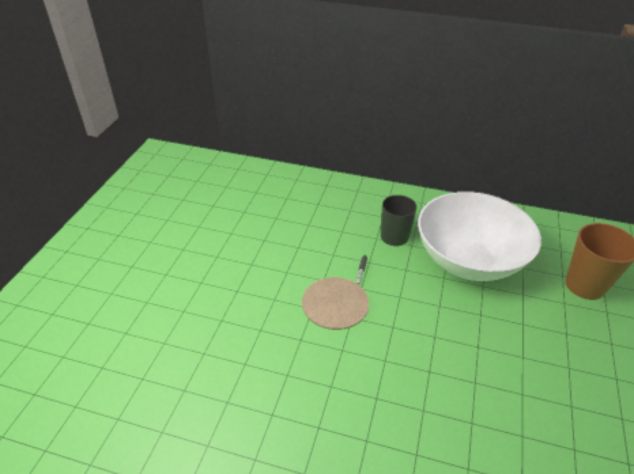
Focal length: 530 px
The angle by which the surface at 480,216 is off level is 56 degrees.
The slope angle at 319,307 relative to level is 0 degrees.
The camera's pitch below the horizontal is 42 degrees.
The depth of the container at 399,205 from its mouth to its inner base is 0.061 m.
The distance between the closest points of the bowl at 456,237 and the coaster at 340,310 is 0.113 m.
